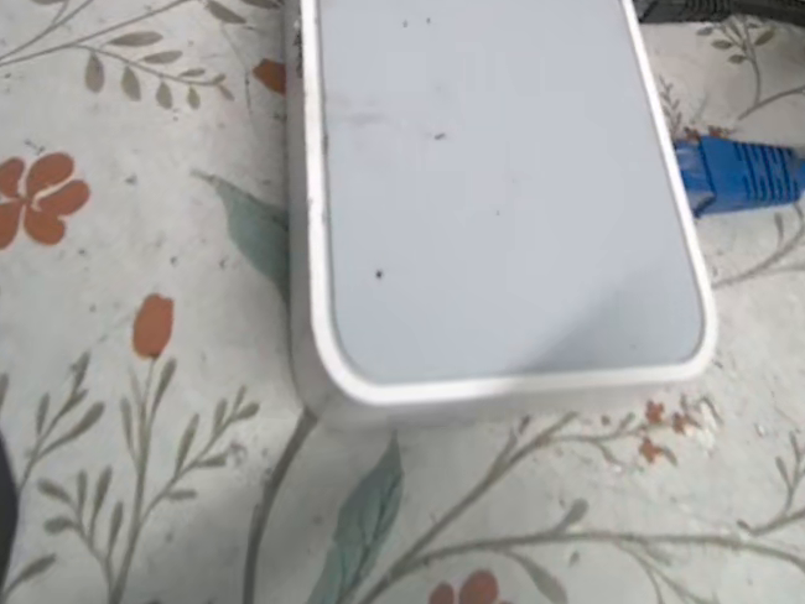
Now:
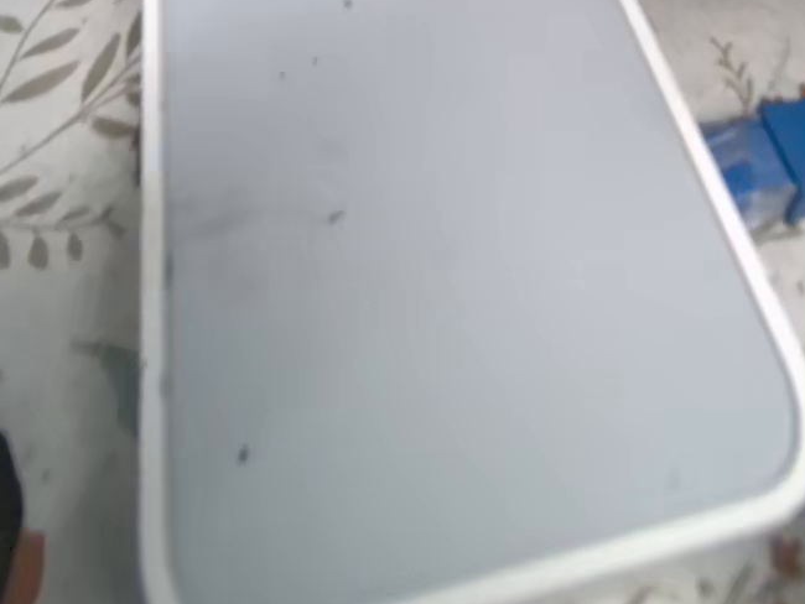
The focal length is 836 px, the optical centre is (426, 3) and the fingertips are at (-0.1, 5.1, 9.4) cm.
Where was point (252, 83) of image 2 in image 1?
[384, 22]
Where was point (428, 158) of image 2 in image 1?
[502, 114]
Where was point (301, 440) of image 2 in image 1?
[417, 271]
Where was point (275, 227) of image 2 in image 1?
[401, 131]
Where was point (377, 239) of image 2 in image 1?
[468, 158]
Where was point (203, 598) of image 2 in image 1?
[352, 354]
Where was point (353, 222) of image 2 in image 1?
[453, 142]
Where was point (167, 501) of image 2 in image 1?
[329, 293]
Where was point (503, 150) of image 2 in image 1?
[550, 122]
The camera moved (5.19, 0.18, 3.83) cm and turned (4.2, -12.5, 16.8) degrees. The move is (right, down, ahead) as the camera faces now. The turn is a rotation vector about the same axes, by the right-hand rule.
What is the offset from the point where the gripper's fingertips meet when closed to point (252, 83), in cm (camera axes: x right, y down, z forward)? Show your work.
Match in image 1: (384, 22)
Lens distortion: small
With the camera's turn undone = (384, 22) rotated by (-4.2, 12.5, -16.8) degrees = (582, 68)
Parallax in x = 582 - 252 = 330 px
Pixels from centre = 582 - 426 = 156 px
Depth = (focal length × move right - pixels from centre × move ahead) / parallax = (836 × 5.19 - 156 × 3.83) / 330 = (4338.84 - 597.48) / 330 = 3741.36 / 330 = 11.3 cm
Right of the camera = (x - centre x) × depth / focal length = (252 - 426) × 11.3 / 836 = -2.4 cm
Down from the camera = (y - centre y) × depth / focal length = (83 - 3) × 11.3 / 836 = 1.1 cm
From the fingertips = (right, down, depth) - fingertips = (-2.4, 1.1, 11.3) - (-0.1, 5.1, 9.4) = (-2.3, -4.0, 1.9) cm
Is that point where the fingertips would close? no
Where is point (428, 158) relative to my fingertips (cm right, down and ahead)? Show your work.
Match in image 1: (502, 114)
Lens distortion: small
With the camera's turn undone = (502, 114) rotated by (-4.2, 12.5, -16.8) degrees = (733, 127)
Parallax in x = 733 - 428 = 305 px
Pixels from centre = 733 - 426 = 307 px
Depth = (focal length × move right - pixels from centre × move ahead) / parallax = (836 × 5.19 - 307 × 3.83) / 305 = (4338.84 - 1175.81) / 305 = 3163.03 / 305 = 10.4 cm
Right of the camera = (x - centre x) × depth / focal length = (428 - 426) × 10.4 / 836 = 0.0 cm
Down from the camera = (y - centre y) × depth / focal length = (158 - 3) × 10.4 / 836 = 1.9 cm
From the fingertips = (right, down, depth) - fingertips = (0.0, 1.9, 10.4) - (-0.1, 5.1, 9.4) = (0.1, -3.2, 1.0) cm
Is that point where the fingertips would close? no
